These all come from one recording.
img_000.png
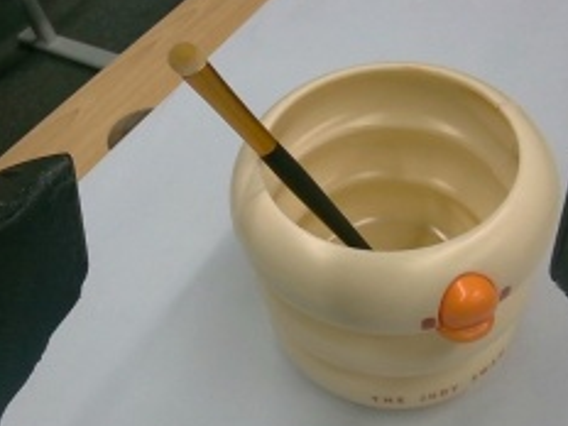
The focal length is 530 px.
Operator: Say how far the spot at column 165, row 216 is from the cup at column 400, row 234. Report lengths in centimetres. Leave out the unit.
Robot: 12.9
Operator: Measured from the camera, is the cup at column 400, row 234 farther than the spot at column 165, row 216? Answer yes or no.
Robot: No.
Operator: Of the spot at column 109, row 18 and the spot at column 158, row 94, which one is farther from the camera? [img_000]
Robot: spot at column 109, row 18
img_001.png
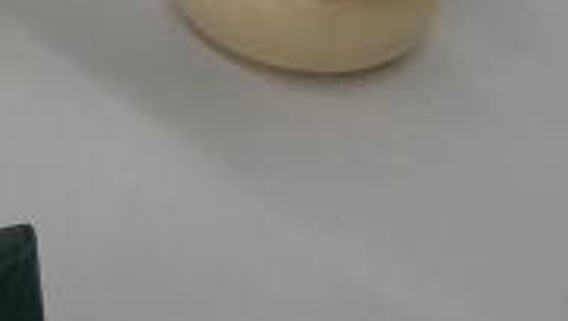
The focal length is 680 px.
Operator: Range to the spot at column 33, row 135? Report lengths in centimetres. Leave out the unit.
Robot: 19.9
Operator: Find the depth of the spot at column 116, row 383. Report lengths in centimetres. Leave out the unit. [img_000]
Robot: 23.9
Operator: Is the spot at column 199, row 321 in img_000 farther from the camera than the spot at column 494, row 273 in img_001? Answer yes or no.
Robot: Yes.
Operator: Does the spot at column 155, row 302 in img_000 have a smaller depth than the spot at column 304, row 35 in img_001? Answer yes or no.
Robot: No.
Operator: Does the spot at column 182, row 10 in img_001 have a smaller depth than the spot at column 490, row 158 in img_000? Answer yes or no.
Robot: No.
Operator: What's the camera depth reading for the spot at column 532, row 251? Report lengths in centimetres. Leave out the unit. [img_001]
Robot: 20.5
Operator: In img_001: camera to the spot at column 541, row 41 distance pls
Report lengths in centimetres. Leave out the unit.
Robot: 28.7
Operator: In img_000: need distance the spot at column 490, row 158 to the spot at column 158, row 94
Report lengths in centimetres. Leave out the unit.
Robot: 27.4
